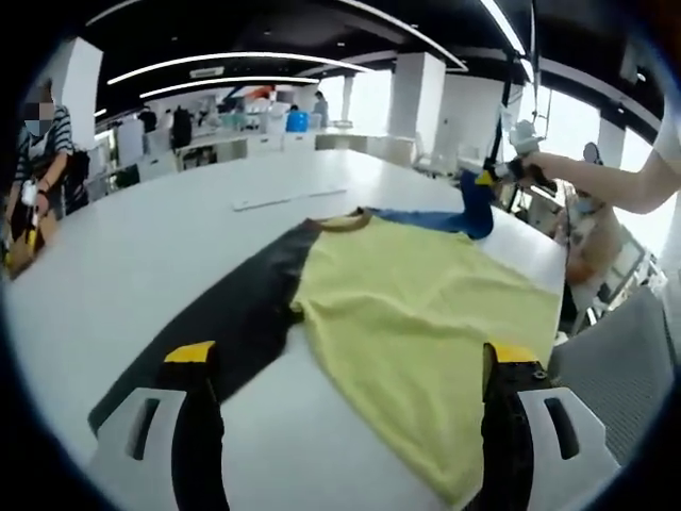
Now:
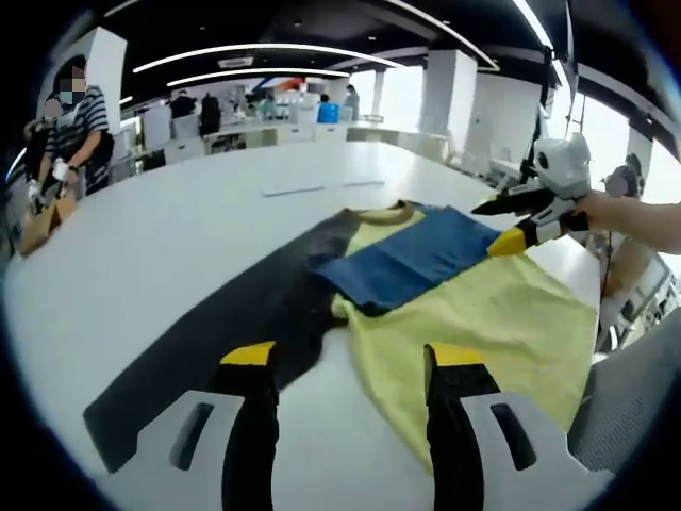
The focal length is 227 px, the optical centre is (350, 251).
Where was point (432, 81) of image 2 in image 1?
[400, 84]
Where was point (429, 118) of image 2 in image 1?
[397, 121]
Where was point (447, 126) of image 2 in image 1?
[415, 128]
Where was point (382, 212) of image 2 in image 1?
[341, 219]
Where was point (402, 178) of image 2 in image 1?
[366, 185]
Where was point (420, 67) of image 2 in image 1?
[389, 71]
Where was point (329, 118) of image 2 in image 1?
[297, 127]
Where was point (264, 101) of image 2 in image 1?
[234, 111]
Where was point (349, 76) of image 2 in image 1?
[318, 82]
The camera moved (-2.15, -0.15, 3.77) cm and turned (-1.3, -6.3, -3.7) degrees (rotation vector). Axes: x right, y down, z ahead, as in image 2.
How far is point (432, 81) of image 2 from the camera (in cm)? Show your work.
Same point in image 1: (400, 84)
Lens distortion: too large to triangulate
Depth ≈ 311.5 cm
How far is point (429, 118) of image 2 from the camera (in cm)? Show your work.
Same point in image 1: (397, 121)
Lens distortion: too large to triangulate
Depth ≈ 353.4 cm
